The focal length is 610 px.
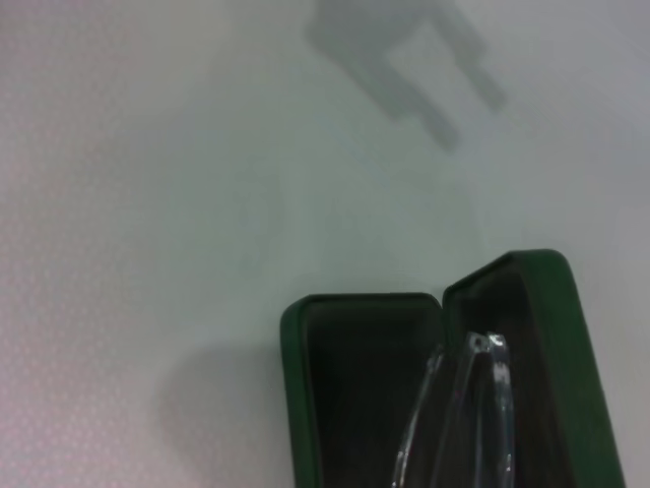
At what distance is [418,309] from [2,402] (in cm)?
14.5

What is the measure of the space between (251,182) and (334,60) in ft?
0.254

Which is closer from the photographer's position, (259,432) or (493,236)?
(259,432)

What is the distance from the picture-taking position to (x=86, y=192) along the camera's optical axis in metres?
0.201

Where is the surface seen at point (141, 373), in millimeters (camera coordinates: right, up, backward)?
(-59, -40, -192)

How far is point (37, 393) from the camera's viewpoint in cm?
17.6

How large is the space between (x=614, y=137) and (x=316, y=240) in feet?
0.729

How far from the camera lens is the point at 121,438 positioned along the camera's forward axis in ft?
0.603

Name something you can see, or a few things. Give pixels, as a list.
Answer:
- open green glasses case (355, 376)
- clear glasses (462, 407)

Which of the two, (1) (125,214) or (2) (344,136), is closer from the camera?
(1) (125,214)

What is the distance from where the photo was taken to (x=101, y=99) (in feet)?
0.699

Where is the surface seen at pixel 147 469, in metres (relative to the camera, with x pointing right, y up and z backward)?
(-0.055, -0.067, -0.185)

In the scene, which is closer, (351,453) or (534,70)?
(351,453)

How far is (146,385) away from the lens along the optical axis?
0.630 ft

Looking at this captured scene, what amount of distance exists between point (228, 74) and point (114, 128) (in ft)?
0.173

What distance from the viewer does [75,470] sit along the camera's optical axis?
17.5 centimetres

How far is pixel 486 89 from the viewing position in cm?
32.0

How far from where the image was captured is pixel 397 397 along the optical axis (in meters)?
0.226
